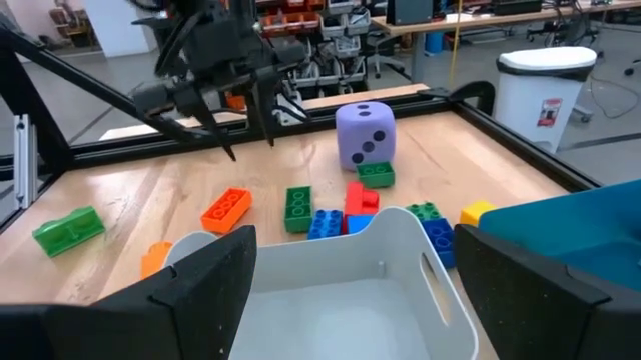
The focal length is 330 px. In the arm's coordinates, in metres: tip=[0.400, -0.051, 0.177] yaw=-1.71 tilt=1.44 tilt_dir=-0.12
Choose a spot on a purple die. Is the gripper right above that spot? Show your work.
Purple die: pixel (363, 135)
Going straight down, the gripper lands: below the picture
Offset right in the picture ~ 0.035 m
Offset up in the picture ~ 0.330 m
Picture right, in the arm's axes = (cos(yaw), sin(yaw)) = (cos(-1.71), sin(-1.71)) = (-0.139, -0.990)
Picture up, in the arm's axes = (-sin(yaw), cos(yaw)) = (0.990, -0.139)
Move = offset right * picture right + offset up * picture up = 0.035 * (-0.139, -0.990) + 0.330 * (0.990, -0.139) = (0.322, -0.081) m
New position = tip + move = (0.400, -0.051) + (0.322, -0.081) = (0.722, -0.132) m
Length of the move = sqrt(0.322**2 + (-0.081)**2) = 0.332 m
Lined up (within 0.02 m)? 0.332 >= 0.02, so no
